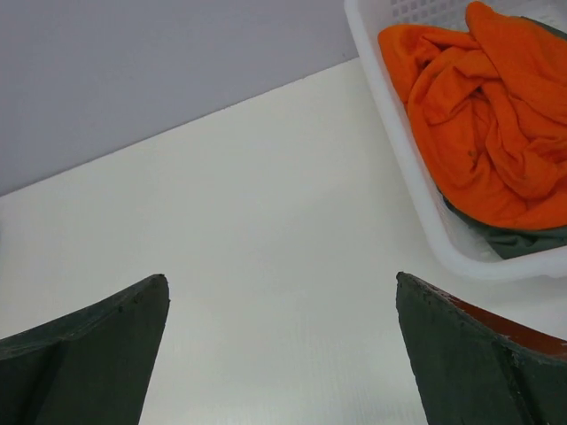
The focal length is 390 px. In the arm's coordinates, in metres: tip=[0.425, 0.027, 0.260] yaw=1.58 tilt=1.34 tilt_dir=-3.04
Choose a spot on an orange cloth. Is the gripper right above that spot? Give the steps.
Orange cloth: pixel (506, 88)
Going straight down, the gripper lands at: (377, 367)
Error right in the picture ≈ 0.150 m
Error up in the picture ≈ 0.215 m
Picture right, in the arm's axes = (cos(yaw), sin(yaw)) = (cos(1.58), sin(1.58)) = (-0.009, 1.000)
Picture up, in the arm's axes = (-sin(yaw), cos(yaw)) = (-1.000, -0.009)
Move = error right · picture right + error up · picture up = 0.150 · (-0.009, 1.000) + 0.215 · (-1.000, -0.009) = (-0.216, 0.148) m
Target = tip + move = (0.425, 0.027) + (-0.216, 0.148) = (0.209, 0.175) m
Distance to move = √((-0.216)² + 0.148²) = 0.262 m
Lined up (within 0.02 m)? 0.262 ≥ 0.02, so no
